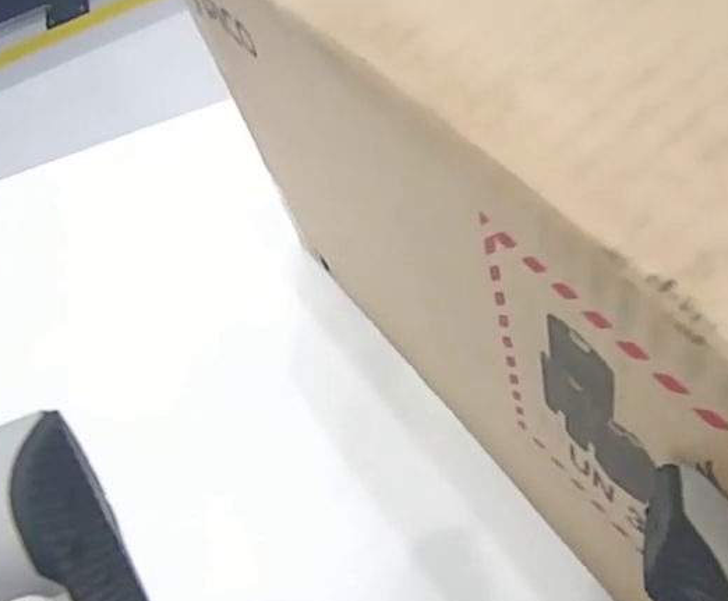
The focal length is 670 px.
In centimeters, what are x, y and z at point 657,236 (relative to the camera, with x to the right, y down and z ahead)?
(4.4, -1.0, 10.1)

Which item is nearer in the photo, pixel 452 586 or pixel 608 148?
pixel 608 148

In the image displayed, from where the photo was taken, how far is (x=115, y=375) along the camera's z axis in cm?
33.7

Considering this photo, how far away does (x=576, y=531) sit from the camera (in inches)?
7.99

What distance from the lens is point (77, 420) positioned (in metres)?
0.325

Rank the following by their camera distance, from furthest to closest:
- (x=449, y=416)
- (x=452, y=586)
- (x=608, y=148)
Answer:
(x=449, y=416)
(x=452, y=586)
(x=608, y=148)

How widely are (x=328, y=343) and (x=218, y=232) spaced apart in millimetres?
112

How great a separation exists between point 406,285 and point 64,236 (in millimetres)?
283

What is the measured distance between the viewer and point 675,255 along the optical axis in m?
0.099

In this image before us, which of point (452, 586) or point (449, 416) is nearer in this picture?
point (452, 586)

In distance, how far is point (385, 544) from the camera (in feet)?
0.797

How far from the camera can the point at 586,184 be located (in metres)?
0.110

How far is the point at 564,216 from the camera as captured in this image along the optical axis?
0.109 meters

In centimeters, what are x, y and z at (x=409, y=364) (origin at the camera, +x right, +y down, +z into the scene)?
(2.0, 2.7, 28.6)

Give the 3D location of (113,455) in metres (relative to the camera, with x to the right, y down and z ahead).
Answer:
(-0.116, 0.071, 0.305)

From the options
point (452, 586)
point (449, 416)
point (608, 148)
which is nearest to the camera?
point (608, 148)

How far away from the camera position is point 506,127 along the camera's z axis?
121 mm

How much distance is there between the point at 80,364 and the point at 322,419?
144 millimetres

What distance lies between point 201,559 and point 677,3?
240 millimetres

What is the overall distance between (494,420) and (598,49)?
12.7 cm

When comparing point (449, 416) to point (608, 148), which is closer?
point (608, 148)

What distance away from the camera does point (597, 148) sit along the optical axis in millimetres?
112
